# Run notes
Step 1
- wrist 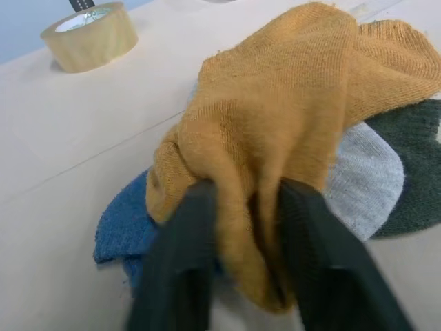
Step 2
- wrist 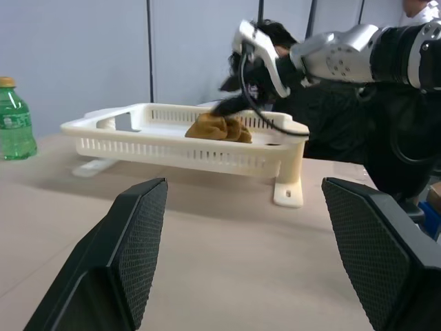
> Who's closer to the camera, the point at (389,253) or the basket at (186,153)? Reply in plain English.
The point at (389,253) is closer to the camera.
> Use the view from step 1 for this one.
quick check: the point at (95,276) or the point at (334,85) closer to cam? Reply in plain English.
The point at (334,85) is the nearer one.
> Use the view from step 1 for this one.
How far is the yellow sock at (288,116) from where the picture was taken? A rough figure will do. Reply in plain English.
Depth: 0.10 m.
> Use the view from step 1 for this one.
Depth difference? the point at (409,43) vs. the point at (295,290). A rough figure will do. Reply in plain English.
Close to 0.06 m.
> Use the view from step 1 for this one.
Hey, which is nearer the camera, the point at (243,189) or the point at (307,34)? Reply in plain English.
Going with the point at (243,189).
